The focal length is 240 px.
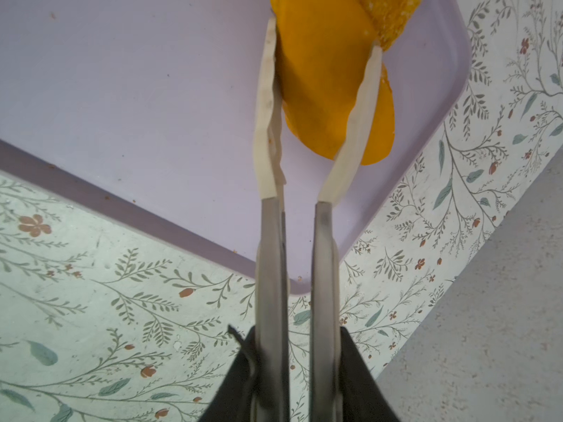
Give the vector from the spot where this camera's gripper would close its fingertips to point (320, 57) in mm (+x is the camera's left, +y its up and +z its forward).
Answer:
(-11, 114, 11)

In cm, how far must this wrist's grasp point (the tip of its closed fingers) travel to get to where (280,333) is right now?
2.7

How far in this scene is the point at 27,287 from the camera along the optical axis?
0.167 m

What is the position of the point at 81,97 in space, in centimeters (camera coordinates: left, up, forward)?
(10.9, 5.9, 13.8)

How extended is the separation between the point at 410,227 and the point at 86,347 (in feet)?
1.060

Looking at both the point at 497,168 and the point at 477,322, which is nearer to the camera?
the point at 497,168

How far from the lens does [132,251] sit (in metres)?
0.180

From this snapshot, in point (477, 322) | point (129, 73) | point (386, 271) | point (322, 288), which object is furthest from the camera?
point (477, 322)

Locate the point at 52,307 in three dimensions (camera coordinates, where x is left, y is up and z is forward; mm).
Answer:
(155, -62, 176)

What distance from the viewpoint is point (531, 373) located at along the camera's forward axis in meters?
0.296

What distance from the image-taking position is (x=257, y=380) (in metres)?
0.071

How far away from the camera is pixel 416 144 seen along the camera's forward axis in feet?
0.733

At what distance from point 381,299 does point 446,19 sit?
28.6cm

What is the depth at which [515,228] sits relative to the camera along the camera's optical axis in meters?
0.378

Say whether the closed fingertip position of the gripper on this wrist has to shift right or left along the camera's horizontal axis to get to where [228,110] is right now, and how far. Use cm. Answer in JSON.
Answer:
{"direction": "left", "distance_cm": 4.2}

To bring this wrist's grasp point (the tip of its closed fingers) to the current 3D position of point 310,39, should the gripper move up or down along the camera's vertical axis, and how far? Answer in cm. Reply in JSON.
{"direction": "up", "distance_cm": 12.0}

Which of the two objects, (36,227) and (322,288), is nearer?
(322,288)

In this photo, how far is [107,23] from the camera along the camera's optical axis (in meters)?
0.130

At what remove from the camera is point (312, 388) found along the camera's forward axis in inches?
2.71

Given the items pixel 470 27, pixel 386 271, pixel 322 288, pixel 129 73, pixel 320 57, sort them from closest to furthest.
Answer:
pixel 322 288, pixel 320 57, pixel 129 73, pixel 470 27, pixel 386 271

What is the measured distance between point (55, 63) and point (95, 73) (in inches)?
0.64

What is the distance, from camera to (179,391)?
0.241 meters

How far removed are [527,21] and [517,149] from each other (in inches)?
5.61

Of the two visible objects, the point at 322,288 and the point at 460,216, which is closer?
the point at 322,288

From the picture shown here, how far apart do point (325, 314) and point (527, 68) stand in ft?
1.214

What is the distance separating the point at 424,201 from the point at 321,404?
26.1cm

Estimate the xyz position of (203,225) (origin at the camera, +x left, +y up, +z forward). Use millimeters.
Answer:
(58, -10, 186)
